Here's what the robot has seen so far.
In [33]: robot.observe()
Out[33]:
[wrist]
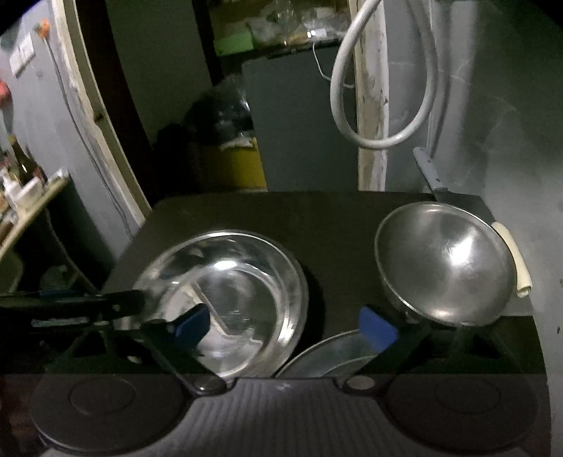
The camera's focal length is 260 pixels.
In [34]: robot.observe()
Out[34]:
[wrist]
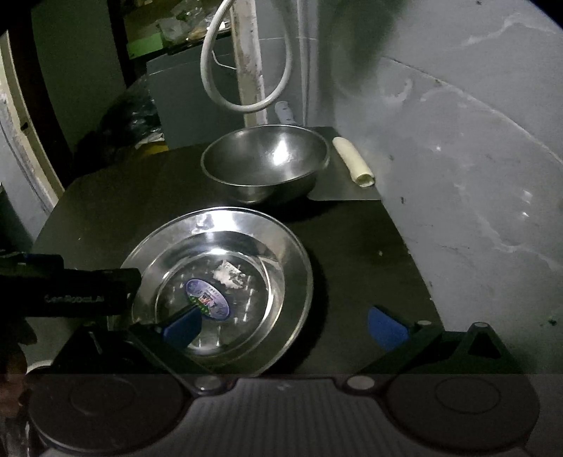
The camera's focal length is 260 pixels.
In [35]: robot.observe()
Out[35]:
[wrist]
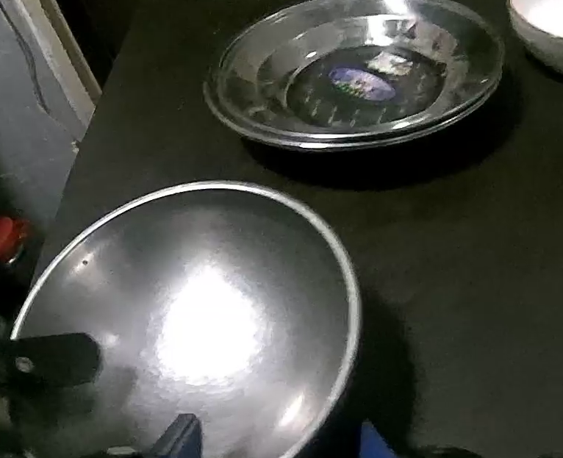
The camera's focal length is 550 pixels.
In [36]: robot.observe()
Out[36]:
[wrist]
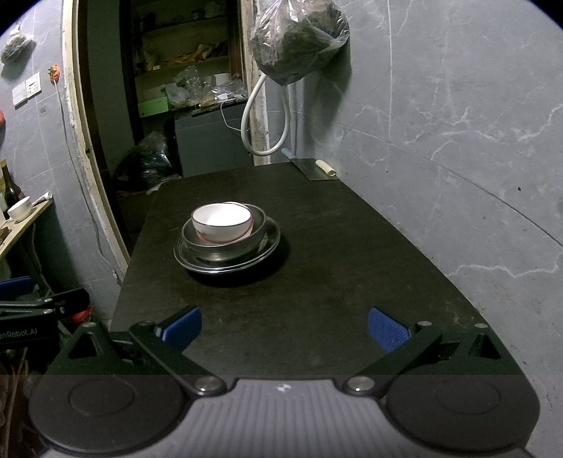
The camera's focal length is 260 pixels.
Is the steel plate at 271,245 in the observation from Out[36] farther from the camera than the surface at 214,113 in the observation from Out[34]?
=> No
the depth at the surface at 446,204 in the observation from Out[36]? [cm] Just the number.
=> 31.5
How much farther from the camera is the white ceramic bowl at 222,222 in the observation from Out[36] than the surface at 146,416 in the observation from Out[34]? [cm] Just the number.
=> 30.5
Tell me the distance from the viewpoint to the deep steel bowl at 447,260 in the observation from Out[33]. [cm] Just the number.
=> 19.0
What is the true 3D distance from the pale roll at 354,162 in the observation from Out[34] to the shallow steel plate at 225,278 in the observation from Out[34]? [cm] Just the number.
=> 18.0
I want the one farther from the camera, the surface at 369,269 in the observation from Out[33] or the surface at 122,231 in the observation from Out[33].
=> surface at 122,231 in the observation from Out[33]
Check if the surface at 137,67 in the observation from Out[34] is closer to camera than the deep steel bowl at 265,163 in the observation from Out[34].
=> No
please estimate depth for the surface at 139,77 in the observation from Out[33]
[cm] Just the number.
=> 107.0
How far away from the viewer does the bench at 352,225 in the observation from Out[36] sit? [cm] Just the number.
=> 45.4
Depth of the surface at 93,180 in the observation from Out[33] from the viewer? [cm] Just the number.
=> 65.4
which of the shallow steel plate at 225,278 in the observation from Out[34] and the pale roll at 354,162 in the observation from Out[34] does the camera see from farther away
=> pale roll
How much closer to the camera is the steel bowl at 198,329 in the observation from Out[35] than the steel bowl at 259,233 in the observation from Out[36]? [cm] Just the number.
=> 15.5
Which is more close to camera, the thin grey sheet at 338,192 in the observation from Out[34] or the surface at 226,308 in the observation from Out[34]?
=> surface at 226,308 in the observation from Out[34]
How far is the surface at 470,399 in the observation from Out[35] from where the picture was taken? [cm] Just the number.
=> 18.5
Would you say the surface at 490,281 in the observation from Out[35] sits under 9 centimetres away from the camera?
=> No
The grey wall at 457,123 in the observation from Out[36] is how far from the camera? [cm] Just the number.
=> 25.4
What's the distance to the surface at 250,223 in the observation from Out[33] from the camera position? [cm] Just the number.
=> 29.7
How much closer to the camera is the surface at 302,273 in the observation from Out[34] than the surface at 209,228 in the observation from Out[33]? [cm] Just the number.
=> 12.3
